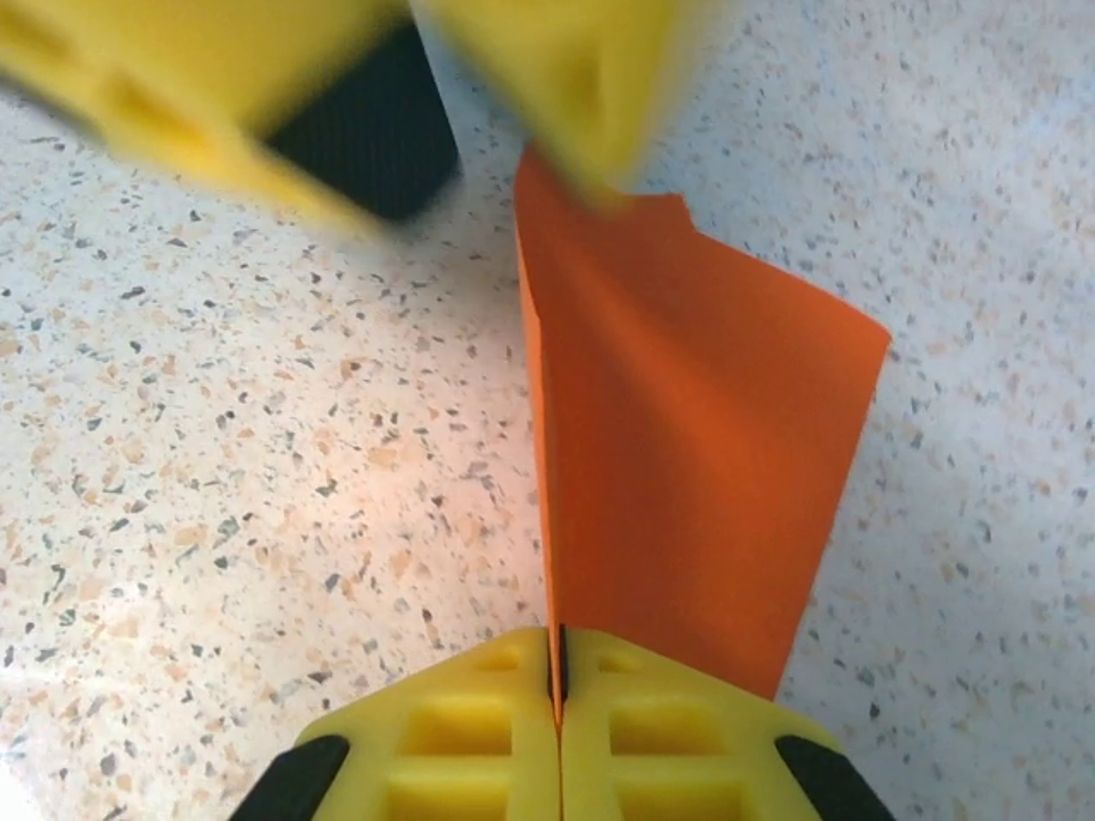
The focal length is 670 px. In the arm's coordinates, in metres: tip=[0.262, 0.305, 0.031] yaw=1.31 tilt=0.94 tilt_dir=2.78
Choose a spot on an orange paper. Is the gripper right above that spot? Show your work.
Orange paper: at (705, 380)
Where the gripper would land: (540, 682)
Gap right in the image ≈ 0.034 m
Gap up in the image ≈ 0.059 m
Image right, in the arm's axes = (cos(yaw), sin(yaw)) = (cos(1.31), sin(1.31)) = (0.258, 0.966)
Image up, in the arm's axes = (-sin(yaw), cos(yaw)) = (-0.966, 0.258)
Move = gap right × image right + gap up × image up = 0.034 × (0.258, 0.966) + 0.059 × (-0.966, 0.258) = (-0.048, 0.048) m
Goal = tip + move = (0.262, 0.305) + (-0.048, 0.048) = (0.214, 0.353) m
Distance to move = √((-0.048)² + 0.048²) = 0.068 m
Lined up (within 0.02 m)? 0.068 ≥ 0.02, so no
